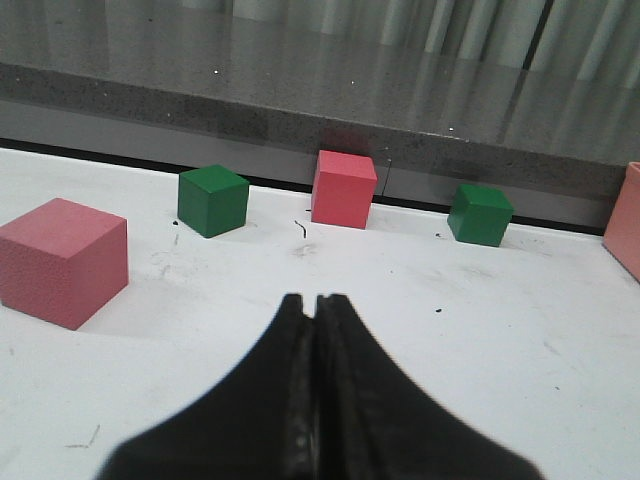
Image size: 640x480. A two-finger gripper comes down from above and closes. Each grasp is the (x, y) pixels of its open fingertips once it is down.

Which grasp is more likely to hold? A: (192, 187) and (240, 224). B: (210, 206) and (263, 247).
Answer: A

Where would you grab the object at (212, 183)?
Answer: [[166, 210], [252, 201]]

